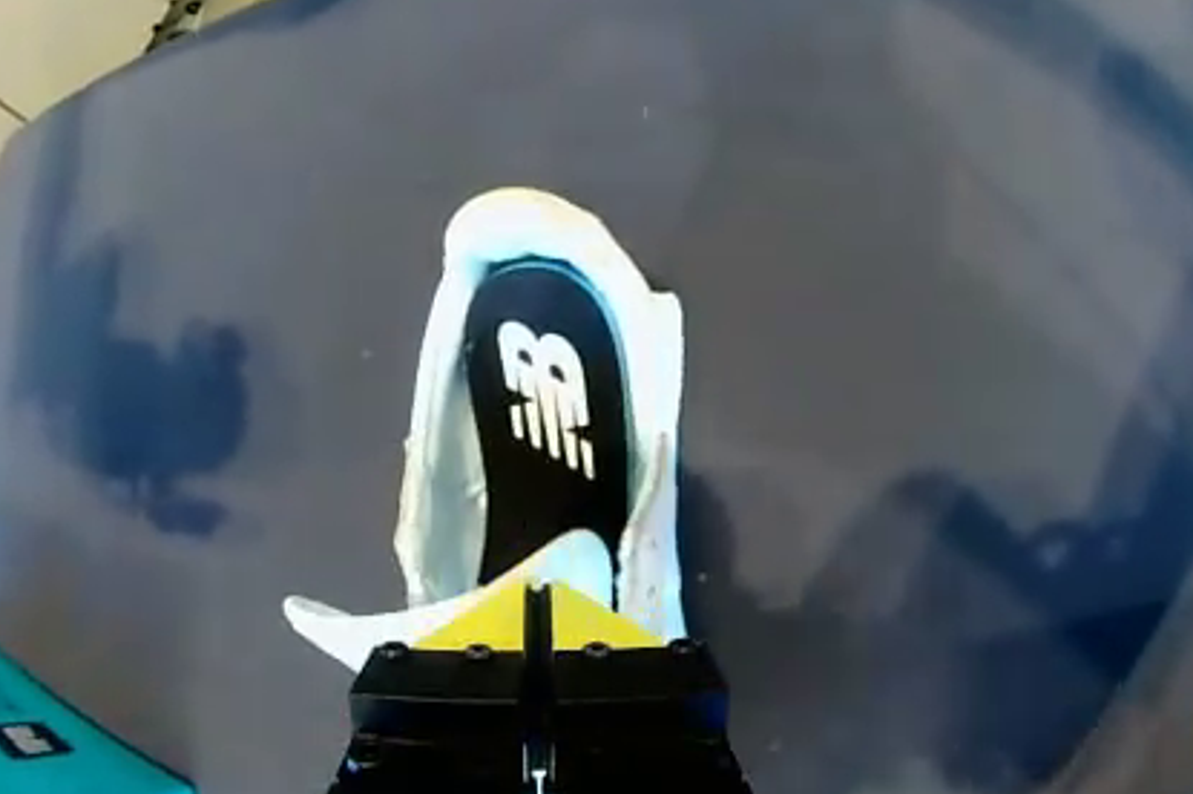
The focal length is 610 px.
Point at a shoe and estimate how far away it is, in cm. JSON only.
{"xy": [541, 435], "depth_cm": 21.2}
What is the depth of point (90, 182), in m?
0.47
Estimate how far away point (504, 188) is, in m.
0.33
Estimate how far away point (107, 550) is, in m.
0.33
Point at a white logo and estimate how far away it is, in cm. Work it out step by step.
Location: (541, 372)
Endpoints: (514, 406), (585, 395)
Size in the image = sqrt((585 - 514)^2 + (406 - 395)^2) = 72 px
Physical size ≈ 2.6 cm
Distance = focal length * physical size / size in the image = 610 * 2.6 / 72 = 22.0 cm
